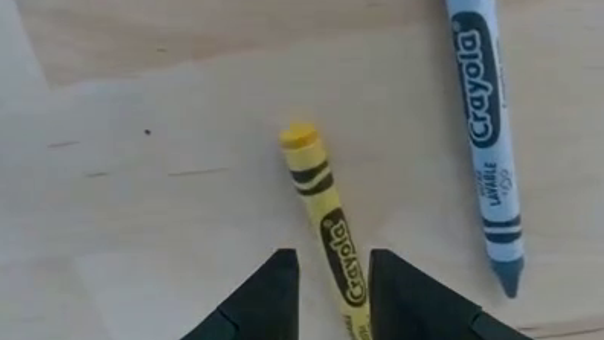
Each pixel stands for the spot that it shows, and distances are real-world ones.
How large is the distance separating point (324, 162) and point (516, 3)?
0.05 m

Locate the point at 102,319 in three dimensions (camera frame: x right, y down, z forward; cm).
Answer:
(-5.9, 4.4, 14.2)

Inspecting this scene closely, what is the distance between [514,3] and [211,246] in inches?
3.55

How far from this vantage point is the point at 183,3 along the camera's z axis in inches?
4.00

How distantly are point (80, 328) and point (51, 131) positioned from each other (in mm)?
64

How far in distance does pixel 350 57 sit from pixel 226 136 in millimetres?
33

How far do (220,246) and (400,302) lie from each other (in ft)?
0.20

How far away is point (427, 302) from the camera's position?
0.08 metres

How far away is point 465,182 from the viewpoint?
0.12 meters

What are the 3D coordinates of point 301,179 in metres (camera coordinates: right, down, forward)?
(0.000, 0.002, 0.113)

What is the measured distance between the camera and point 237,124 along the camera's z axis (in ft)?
0.37

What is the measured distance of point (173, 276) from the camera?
13.4cm

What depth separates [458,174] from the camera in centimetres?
11.9

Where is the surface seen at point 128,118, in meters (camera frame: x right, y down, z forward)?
(-0.040, -0.012, 0.113)

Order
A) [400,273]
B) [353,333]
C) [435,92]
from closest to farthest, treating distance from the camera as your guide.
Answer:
[400,273] < [435,92] < [353,333]

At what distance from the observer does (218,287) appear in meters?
0.14

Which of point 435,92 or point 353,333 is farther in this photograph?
point 353,333

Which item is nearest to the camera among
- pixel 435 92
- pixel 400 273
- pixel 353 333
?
pixel 400 273

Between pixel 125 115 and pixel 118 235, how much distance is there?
3.4 cm

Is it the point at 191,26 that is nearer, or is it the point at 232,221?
the point at 191,26

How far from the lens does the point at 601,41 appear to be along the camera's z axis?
10.4cm

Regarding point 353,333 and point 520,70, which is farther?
point 353,333

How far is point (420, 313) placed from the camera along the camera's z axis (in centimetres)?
7.3
